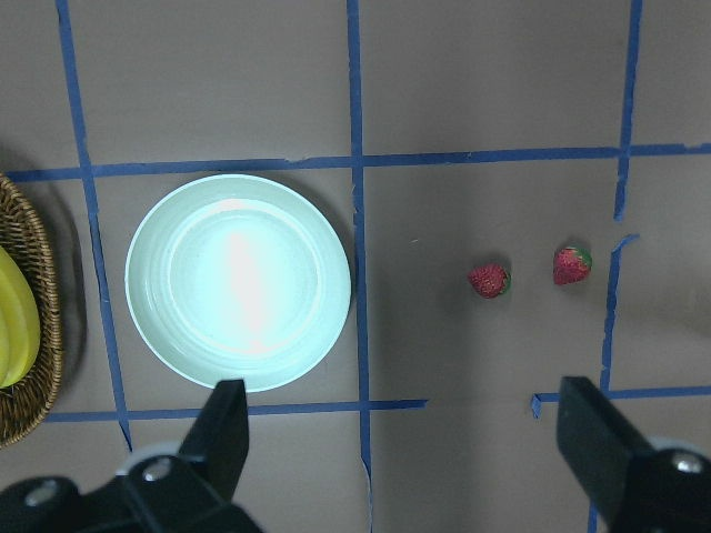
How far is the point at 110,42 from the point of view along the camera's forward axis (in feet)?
1.419

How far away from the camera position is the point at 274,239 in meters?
0.466

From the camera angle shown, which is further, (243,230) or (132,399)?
(132,399)

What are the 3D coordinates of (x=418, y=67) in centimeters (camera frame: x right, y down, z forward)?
(4.6, -16.9, 44.3)

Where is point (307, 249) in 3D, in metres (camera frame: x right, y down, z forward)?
(-0.052, -0.014, 0.467)

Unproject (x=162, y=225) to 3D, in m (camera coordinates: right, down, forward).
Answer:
(-0.177, -0.034, 0.455)

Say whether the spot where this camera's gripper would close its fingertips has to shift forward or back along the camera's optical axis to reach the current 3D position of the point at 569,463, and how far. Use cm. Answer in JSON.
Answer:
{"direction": "back", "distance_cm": 2.2}

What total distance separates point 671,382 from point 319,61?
1.491 ft

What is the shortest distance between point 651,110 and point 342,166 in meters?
0.276

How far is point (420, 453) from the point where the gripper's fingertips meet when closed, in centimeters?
39.7

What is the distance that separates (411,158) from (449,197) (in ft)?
0.160

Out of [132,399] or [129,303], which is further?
[132,399]

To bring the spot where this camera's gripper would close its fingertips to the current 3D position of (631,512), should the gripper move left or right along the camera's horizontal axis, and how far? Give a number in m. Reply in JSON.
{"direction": "right", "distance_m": 0.032}

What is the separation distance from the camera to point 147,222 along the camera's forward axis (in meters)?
0.448

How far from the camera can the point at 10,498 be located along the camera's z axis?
0.091m

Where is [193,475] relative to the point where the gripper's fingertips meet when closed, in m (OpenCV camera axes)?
(-0.044, 0.002, -0.060)

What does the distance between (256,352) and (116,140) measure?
0.739 feet

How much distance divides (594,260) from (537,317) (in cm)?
7.5

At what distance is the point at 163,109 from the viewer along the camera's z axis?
17.53 inches

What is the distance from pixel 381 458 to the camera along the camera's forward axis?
524 millimetres

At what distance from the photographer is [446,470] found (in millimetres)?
529

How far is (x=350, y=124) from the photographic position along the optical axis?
1.482 ft

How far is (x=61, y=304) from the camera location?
48.1cm

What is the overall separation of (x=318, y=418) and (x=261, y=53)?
0.340 metres

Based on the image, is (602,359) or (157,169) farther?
(602,359)
